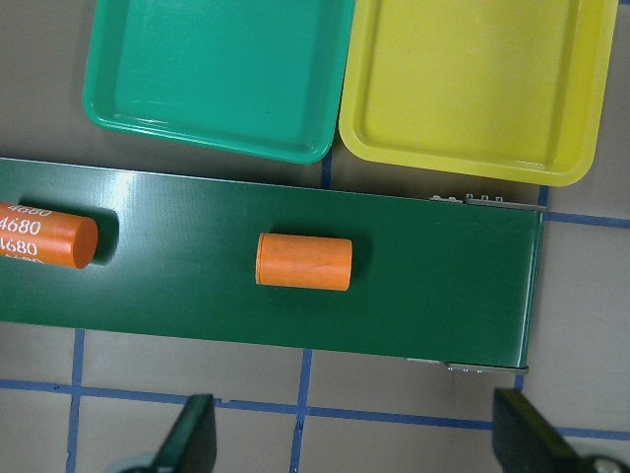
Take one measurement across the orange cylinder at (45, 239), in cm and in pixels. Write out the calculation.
Real size ≈ 4.5 cm
Endpoints: (41, 262), (51, 210)
Size in the image = √((51 - 41)² + (262 - 210)²) = 53 px
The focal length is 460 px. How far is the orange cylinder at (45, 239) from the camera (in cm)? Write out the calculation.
Distance from the camera = focal length × real size / size in the image = 460 × 4.5 / 53 = 39.1 cm
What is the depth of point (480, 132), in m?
0.49
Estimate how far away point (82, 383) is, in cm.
50.1
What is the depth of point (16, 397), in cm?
50.0
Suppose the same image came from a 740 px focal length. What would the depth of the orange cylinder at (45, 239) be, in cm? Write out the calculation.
Distance from the camera = focal length × real size / size in the image = 740 × 4.5 / 53 = 62.8 cm
